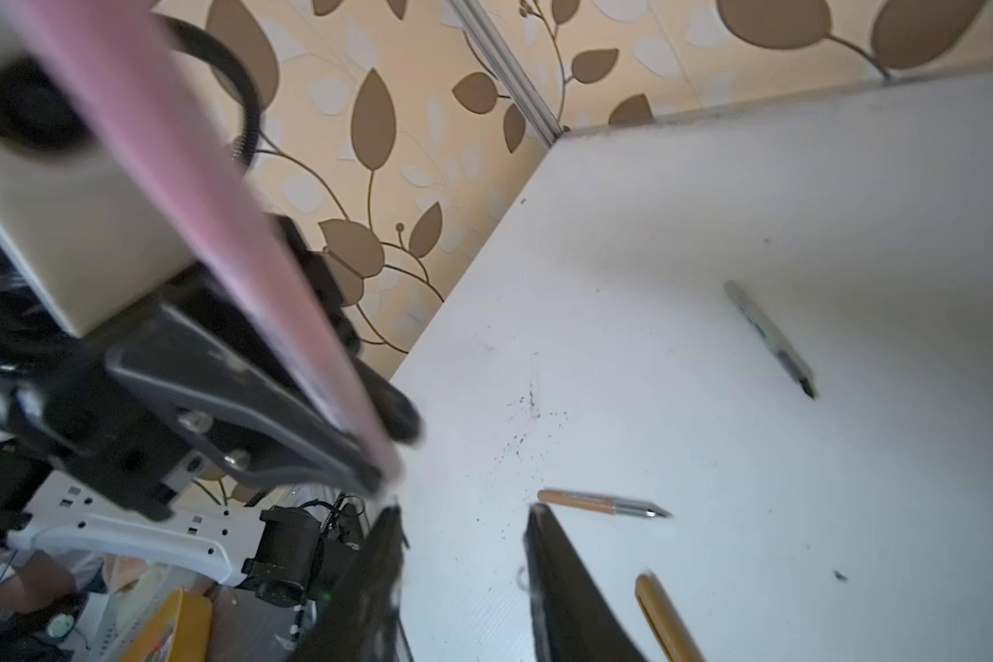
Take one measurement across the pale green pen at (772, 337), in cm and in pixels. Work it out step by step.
Real size: about 11.9 cm
Edge pixels: (728, 281), (816, 392)
Size in pixels = sqrt((816 - 728)^2 + (392 - 281)^2) = 142 px
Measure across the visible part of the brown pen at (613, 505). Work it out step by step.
Real size: about 12.0 cm
Edge pixels: (537, 494), (669, 513)
Size in pixels = sqrt((669 - 537)^2 + (513 - 494)^2) = 133 px
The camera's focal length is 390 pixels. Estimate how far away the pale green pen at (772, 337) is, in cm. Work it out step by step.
Distance from the camera = focal length * real size / size in pixels = 390 * 11.9 / 142 = 32.7 cm
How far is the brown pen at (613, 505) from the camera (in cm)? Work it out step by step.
Distance from the camera = focal length * real size / size in pixels = 390 * 12.0 / 133 = 35.2 cm
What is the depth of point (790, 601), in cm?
24.1
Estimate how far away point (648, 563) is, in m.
0.303
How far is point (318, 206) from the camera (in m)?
0.681
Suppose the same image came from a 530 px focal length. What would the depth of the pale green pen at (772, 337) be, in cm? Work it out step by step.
Distance from the camera = focal length * real size / size in pixels = 530 * 11.9 / 142 = 44.4 cm
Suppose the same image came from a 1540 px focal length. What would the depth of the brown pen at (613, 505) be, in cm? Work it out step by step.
Distance from the camera = focal length * real size / size in pixels = 1540 * 12.0 / 133 = 138.9 cm
